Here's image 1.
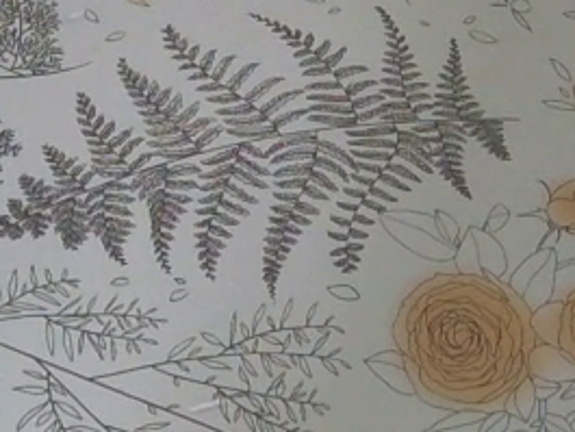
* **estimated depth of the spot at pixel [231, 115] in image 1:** 10.6 in
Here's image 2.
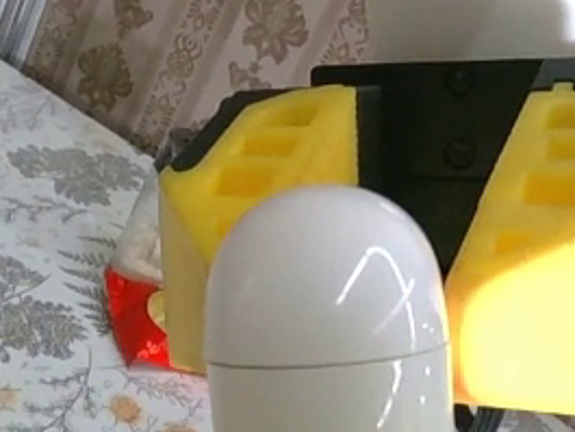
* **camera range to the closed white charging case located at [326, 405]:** 2.6 in
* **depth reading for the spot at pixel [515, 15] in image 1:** 11.5 in
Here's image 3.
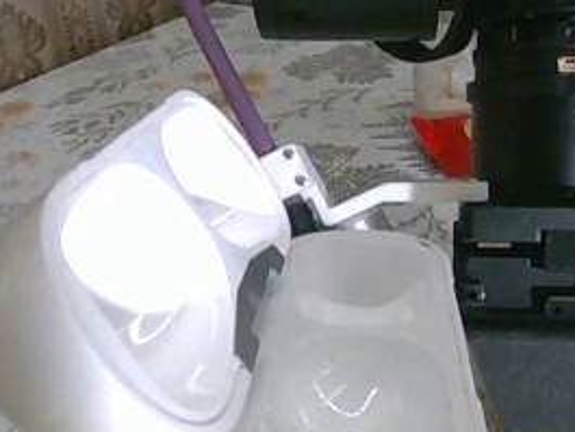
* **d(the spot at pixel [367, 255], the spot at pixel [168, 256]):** 0.8 in
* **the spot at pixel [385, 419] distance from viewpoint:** 2.6 in
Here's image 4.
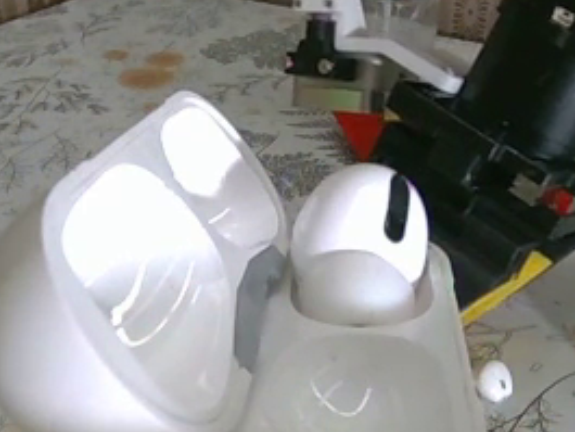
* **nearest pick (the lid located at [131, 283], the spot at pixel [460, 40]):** The lid located at [131, 283]
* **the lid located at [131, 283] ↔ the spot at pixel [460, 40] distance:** 29.1 in
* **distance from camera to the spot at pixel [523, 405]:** 12.8 in
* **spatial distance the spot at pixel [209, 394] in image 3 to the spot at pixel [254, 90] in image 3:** 23.1 in
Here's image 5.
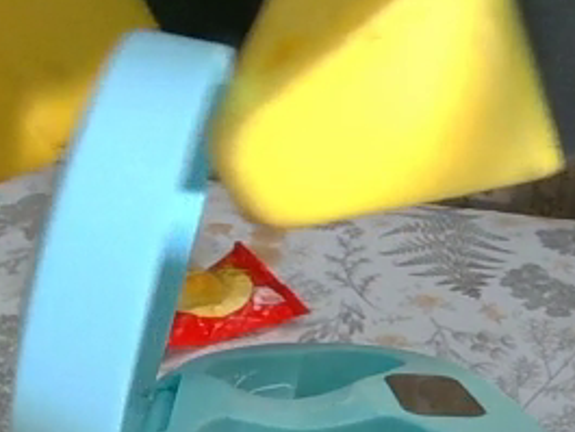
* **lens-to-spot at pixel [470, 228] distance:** 26.0 in
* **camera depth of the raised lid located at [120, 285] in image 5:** 2.6 in
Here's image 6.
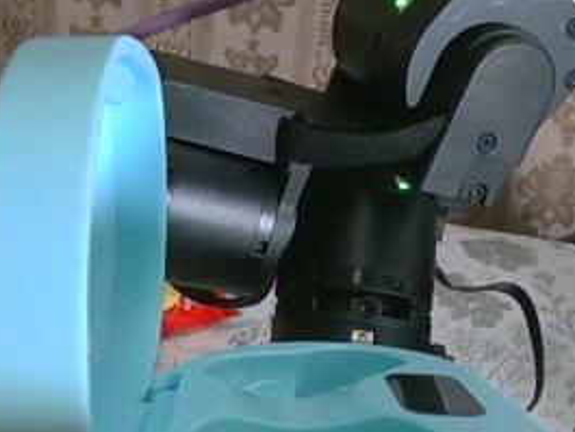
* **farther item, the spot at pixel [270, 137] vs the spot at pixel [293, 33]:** The spot at pixel [293, 33]
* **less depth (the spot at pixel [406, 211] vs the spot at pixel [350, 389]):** The spot at pixel [350, 389]
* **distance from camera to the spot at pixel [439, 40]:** 9.8 in
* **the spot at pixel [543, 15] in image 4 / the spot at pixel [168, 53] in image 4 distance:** 17.0 in
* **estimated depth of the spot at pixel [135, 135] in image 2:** 34.6 in
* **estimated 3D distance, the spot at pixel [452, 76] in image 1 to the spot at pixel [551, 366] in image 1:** 4.0 in
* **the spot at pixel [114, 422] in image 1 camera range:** 8.8 in
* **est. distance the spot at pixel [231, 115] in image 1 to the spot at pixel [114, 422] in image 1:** 4.0 in
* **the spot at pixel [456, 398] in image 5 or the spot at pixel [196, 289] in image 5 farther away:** The spot at pixel [196, 289] in image 5
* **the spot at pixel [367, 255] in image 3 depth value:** 3.4 in
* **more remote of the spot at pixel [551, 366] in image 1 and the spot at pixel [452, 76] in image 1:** The spot at pixel [452, 76] in image 1
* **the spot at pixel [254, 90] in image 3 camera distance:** 25.4 in
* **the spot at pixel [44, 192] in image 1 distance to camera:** 10.1 in
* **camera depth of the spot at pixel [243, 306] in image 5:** 20.2 in
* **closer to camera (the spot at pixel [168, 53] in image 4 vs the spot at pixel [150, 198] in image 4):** The spot at pixel [150, 198] in image 4
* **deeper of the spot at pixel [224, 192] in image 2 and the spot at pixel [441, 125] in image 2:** The spot at pixel [441, 125] in image 2
